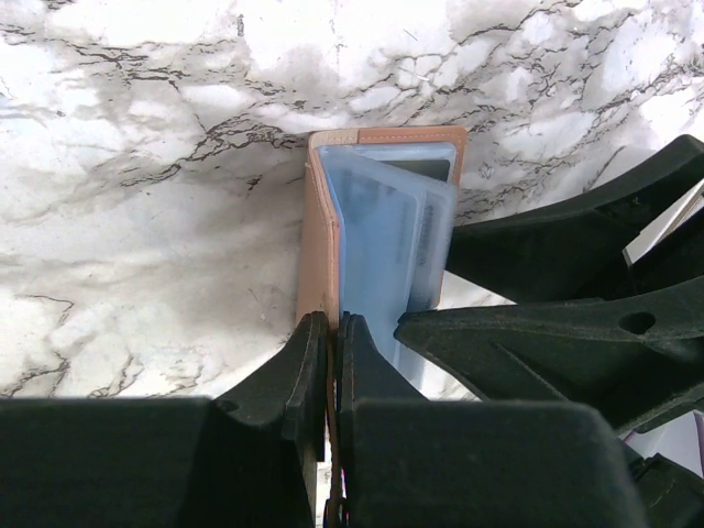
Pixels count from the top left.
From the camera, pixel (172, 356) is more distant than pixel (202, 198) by 2.7cm.
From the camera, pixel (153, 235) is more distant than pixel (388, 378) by 7.8cm.
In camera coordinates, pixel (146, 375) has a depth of 19.3cm.
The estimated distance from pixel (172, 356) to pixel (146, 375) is 1.4cm.
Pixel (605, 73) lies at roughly 24.8cm from the camera.
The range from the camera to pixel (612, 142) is 28.3cm.
